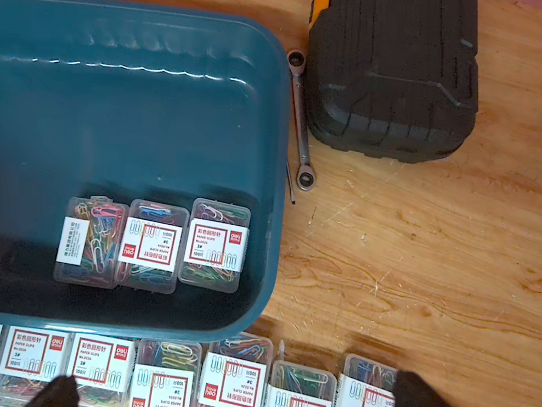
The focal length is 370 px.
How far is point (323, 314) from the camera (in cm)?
33.1
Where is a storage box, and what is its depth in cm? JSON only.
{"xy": [83, 6], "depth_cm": 32.7}
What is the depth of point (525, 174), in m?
0.363
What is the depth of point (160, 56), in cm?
37.0
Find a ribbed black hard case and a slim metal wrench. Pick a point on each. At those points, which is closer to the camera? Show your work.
Ribbed black hard case: at (395, 28), depth ≈ 32.3 cm
Slim metal wrench: at (301, 120), depth ≈ 36.9 cm
Comparison: 32.3 < 36.9
Closer: ribbed black hard case
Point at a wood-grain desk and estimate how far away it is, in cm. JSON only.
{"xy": [519, 262], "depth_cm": 34.3}
